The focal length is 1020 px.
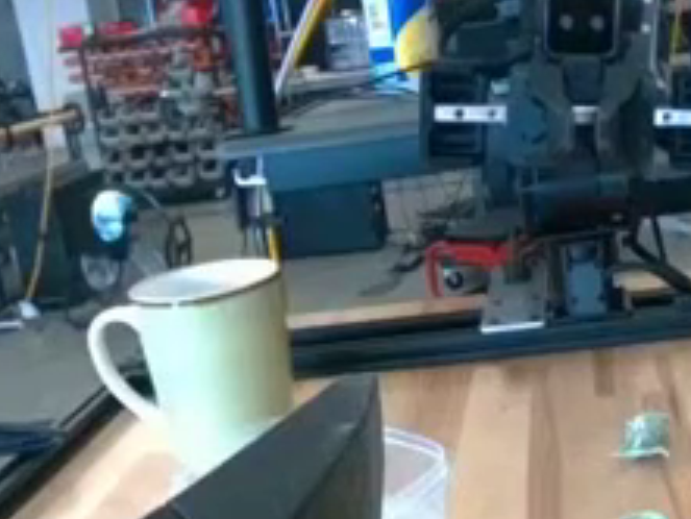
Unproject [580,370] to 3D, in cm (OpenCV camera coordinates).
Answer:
(12.5, 5.9, 52.6)

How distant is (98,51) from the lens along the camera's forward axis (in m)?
3.57

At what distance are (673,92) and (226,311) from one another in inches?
11.75

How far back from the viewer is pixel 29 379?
2.91 meters

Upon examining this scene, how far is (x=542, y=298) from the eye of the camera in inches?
24.39

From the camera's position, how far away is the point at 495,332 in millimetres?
585

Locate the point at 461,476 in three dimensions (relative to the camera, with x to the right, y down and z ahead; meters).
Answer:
(0.053, 0.098, 0.456)

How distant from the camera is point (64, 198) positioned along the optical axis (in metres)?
3.42

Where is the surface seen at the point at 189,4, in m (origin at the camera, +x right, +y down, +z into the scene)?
(-0.544, -0.912, 3.710)

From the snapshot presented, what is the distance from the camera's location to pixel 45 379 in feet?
9.50

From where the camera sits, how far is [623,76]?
0.57 m

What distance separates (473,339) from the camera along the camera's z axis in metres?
0.59

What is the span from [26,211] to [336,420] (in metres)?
3.50

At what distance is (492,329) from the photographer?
1.935 ft

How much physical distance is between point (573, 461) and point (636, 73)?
24.8cm
